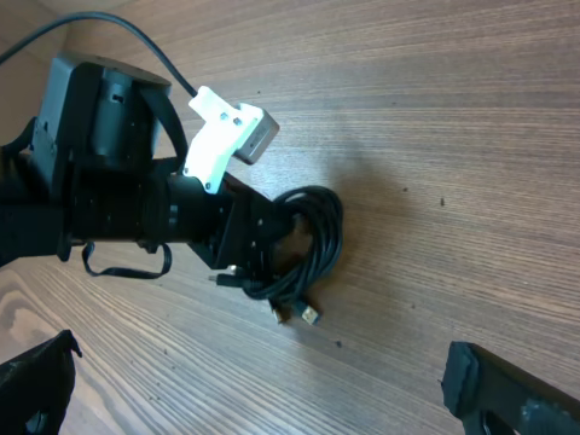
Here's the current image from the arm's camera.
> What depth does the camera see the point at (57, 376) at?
about 8.4 centimetres
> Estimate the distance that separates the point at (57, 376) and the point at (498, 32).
about 38.9 centimetres
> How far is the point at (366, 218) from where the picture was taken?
about 35.6 centimetres
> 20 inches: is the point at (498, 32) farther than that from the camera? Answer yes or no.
no
